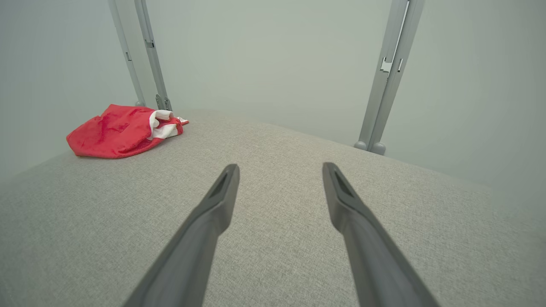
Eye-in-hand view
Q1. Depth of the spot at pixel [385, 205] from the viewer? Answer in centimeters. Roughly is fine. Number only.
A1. 27

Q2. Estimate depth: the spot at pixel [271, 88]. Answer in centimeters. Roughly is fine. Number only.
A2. 76

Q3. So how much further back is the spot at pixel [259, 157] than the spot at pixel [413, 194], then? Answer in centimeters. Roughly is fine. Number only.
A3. 7

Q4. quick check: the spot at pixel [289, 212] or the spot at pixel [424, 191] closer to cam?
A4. spot at pixel [289, 212]

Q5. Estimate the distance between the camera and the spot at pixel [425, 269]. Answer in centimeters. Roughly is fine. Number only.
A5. 20

